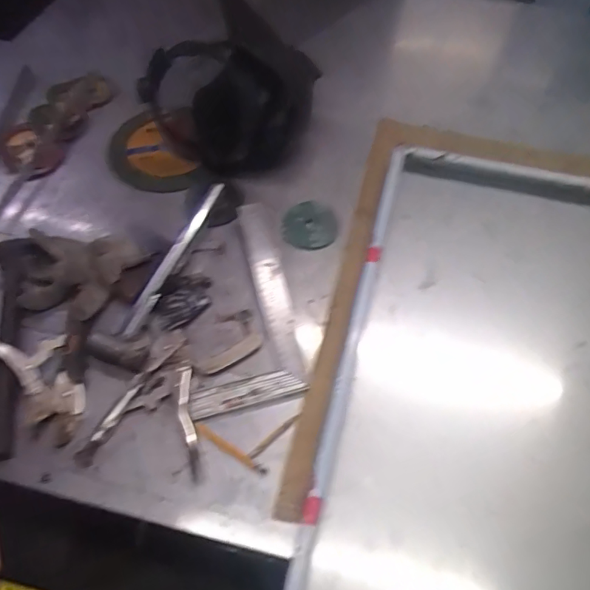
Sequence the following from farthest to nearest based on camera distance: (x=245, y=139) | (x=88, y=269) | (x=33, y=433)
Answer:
(x=245, y=139)
(x=88, y=269)
(x=33, y=433)

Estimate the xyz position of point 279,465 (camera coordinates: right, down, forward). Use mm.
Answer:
(-17, 203, 588)

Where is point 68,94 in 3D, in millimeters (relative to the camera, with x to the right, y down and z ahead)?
(-434, -387, 945)

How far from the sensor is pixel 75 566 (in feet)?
1.839

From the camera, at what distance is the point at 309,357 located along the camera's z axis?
657 mm

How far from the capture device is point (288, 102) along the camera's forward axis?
79.3 centimetres

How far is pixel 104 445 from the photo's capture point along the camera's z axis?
0.607 m

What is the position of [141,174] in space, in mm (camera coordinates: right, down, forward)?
(-264, -210, 847)

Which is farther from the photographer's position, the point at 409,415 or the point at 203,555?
the point at 409,415

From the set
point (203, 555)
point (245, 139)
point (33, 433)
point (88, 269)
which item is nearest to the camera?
point (203, 555)

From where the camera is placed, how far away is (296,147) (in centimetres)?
80.6

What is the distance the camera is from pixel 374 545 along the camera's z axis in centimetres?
55.3

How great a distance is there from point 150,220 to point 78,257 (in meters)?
0.118

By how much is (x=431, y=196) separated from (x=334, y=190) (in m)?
0.162

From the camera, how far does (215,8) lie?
915mm

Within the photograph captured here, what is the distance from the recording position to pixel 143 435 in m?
0.621

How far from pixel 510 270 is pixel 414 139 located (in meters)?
0.264

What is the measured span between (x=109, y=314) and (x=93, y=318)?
2.1cm

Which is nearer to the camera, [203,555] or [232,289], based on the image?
[203,555]

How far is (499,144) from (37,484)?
835 mm

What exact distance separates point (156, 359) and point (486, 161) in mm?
602

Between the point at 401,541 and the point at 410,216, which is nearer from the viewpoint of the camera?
the point at 401,541

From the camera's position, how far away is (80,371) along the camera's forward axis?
25.42 inches
